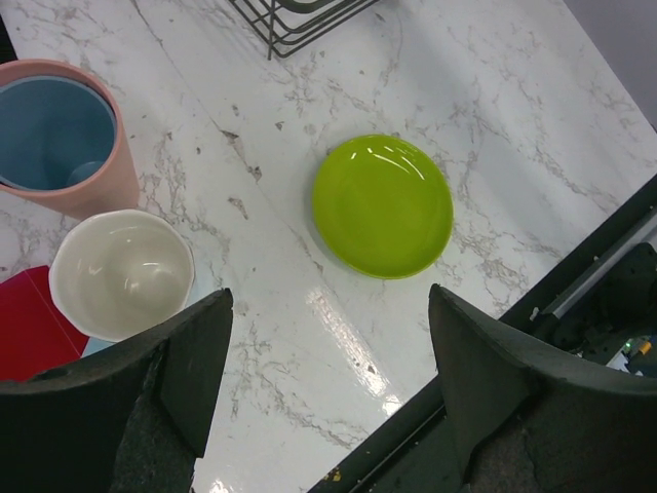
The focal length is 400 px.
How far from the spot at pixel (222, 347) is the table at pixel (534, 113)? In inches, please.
About 20.1 inches

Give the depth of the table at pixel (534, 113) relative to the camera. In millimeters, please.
About 504 millimeters

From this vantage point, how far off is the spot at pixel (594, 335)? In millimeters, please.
About 444 millimeters

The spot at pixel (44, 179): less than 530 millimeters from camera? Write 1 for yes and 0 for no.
1

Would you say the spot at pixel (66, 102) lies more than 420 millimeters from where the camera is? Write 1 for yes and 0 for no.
0

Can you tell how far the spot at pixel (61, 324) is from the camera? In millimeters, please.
About 318 millimeters

